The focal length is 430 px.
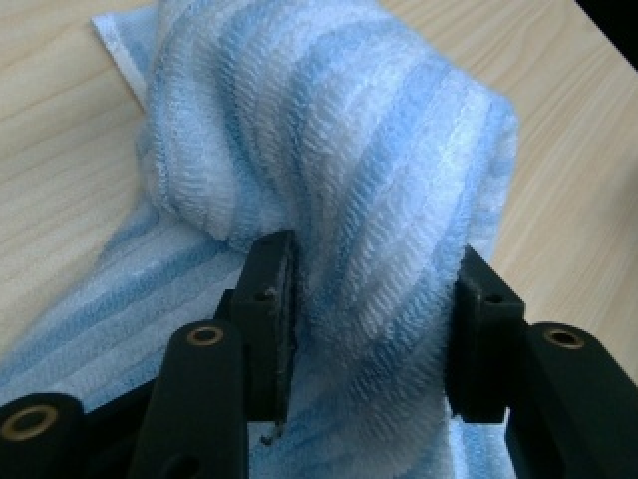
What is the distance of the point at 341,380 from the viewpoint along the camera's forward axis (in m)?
0.088

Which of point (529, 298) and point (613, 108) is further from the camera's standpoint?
point (613, 108)

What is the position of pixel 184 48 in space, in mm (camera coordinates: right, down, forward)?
(-30, -43, 96)

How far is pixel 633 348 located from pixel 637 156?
0.130 meters

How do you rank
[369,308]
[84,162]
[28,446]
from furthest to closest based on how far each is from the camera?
[84,162]
[369,308]
[28,446]

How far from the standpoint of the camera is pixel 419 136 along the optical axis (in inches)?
3.26

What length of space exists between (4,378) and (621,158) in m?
0.320

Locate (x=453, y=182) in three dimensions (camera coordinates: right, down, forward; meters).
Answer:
(0.025, -0.011, 0.082)

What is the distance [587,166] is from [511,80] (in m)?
0.067

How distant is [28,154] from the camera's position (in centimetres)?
14.0

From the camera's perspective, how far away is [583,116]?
266 mm

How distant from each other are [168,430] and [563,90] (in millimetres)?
298

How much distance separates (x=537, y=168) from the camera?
0.767ft

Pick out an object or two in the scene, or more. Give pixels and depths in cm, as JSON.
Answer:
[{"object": "towel", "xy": [345, 180], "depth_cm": 8.1}]

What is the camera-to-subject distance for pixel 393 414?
0.082 metres

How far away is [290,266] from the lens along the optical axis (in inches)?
3.58

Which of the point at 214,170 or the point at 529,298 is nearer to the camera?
the point at 214,170

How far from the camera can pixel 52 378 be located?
10.0 centimetres
